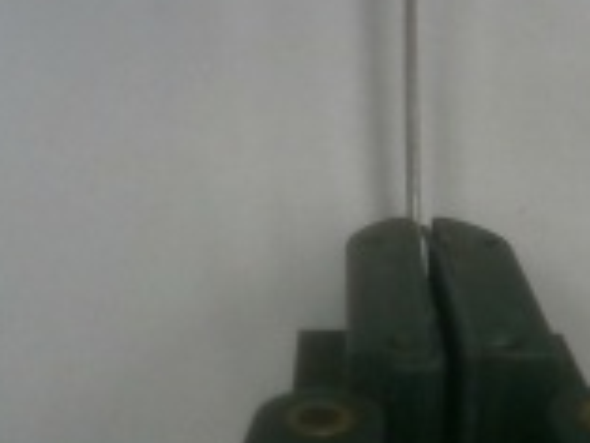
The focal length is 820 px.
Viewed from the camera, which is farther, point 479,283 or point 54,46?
point 54,46

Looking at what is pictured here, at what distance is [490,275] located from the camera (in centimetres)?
8.1

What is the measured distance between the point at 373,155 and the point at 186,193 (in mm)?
27

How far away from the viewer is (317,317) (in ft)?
0.363

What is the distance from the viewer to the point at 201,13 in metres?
0.125

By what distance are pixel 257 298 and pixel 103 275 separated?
0.070 ft

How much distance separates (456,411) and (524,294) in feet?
0.046

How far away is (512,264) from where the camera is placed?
0.083 meters

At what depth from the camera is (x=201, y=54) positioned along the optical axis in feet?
0.405

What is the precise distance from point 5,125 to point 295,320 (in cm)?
5.1

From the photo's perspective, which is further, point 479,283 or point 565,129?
point 565,129

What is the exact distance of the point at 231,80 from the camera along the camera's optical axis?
12.2 centimetres

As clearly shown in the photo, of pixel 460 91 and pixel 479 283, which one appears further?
pixel 460 91

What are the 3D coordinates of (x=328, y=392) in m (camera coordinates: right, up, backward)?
(0.003, -0.015, -0.071)

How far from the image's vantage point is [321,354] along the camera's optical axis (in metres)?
0.082

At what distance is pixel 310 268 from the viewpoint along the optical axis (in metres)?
0.113

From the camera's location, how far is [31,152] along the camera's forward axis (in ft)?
0.393

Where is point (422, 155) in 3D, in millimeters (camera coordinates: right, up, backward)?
(19, 9, -117)

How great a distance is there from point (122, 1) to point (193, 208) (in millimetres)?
35

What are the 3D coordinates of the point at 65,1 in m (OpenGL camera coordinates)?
(-0.035, 0.033, -0.127)

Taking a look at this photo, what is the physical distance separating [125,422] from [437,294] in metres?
0.048
